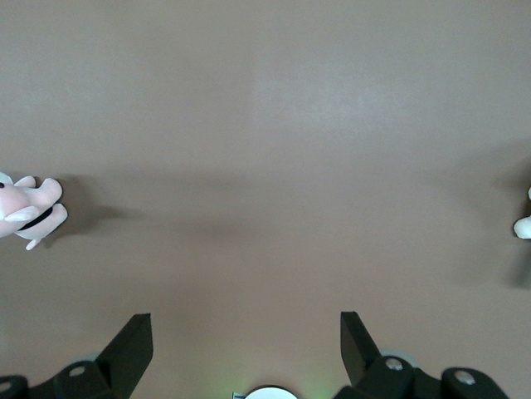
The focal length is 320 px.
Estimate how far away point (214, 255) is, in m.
0.648
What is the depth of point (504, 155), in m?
0.586
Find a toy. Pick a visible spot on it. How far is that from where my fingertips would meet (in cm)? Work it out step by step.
Where the fingertips would meet: pixel (246, 318), depth: about 16.4 cm
Toy: pixel (30, 212), depth: about 52.7 cm
Ahead = object depth - fingertip depth = 52.7 - 16.4 = 36.3 cm
Right of the fingertips: about -38.3 cm
Down from the fingertips: about -4.1 cm
Straight-line distance = sqrt(ahead^2 + right^2 + down^2) = sqrt(36.3^2 + (-38.3)^2 + (-4.1)^2) = 52.9 cm
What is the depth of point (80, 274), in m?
0.668
